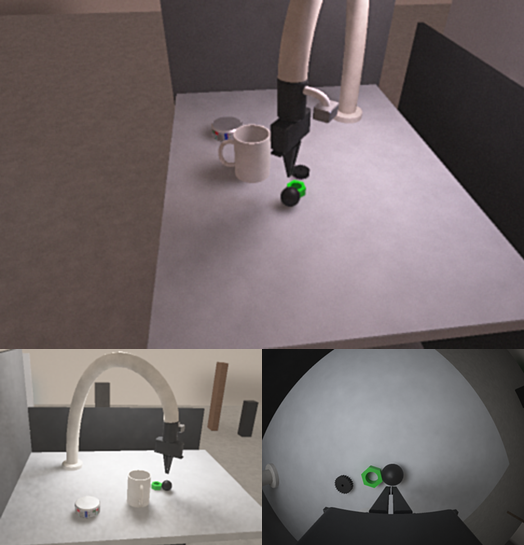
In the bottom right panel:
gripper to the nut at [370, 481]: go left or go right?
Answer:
left
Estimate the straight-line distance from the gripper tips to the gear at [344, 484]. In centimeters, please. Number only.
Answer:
11.9
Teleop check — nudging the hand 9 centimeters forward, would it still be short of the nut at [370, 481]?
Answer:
No
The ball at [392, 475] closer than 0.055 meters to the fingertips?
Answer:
Yes
